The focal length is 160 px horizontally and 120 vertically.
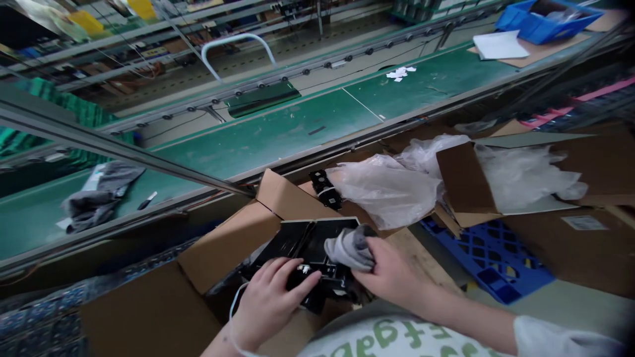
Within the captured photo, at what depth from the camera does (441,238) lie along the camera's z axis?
1.052 m

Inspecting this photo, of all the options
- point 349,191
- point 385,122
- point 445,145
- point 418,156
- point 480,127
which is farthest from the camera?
point 480,127

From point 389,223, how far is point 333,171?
0.368 m

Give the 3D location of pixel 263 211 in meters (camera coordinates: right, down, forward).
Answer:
(-0.296, 0.212, 0.766)

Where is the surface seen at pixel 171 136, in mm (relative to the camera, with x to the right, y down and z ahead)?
(-1109, -401, 1142)

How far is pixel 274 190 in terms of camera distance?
0.699 m

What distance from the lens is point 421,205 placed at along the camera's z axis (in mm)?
636

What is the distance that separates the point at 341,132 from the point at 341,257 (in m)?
0.652

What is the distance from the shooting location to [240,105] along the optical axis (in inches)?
47.85

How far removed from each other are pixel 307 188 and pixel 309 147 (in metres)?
0.259

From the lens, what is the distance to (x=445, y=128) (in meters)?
1.217

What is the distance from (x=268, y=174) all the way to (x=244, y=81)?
0.896 m

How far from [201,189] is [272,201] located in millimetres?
294

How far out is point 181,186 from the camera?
2.190ft

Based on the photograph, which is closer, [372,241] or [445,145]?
[372,241]

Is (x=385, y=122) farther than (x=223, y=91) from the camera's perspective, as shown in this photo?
No

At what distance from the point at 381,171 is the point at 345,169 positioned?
7.23 inches

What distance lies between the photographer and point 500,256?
40.86 inches

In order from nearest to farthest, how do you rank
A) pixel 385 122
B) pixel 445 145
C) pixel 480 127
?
pixel 385 122 → pixel 445 145 → pixel 480 127

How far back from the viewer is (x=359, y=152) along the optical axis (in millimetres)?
885

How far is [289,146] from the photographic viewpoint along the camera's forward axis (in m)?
0.716

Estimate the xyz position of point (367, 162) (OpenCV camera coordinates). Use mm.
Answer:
(219, -102, 790)

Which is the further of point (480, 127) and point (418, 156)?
point (480, 127)
